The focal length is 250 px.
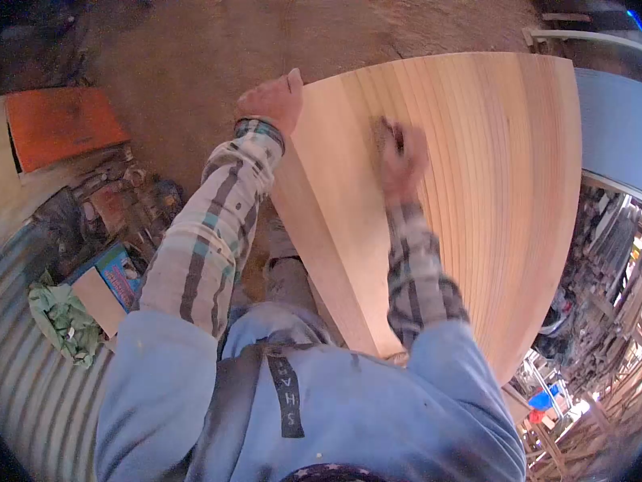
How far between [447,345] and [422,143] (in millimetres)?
298

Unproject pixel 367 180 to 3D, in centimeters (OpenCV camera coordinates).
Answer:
(7.9, -10.3, 40.9)

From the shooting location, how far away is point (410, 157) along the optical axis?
0.341 metres

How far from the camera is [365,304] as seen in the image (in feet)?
1.802

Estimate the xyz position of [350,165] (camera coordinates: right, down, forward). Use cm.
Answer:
(4.8, -12.3, 38.9)

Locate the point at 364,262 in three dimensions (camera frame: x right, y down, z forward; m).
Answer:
(0.087, 0.043, 0.493)

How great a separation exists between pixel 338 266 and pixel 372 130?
0.858ft

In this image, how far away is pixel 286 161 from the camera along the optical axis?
0.371 meters

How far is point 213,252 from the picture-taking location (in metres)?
0.206

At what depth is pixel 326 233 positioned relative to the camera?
1.459 feet

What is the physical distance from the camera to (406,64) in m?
0.322

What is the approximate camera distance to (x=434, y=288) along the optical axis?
33.4 centimetres

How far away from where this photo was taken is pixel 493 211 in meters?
0.493

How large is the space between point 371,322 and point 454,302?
0.287 meters

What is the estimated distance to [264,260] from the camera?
84.6 cm
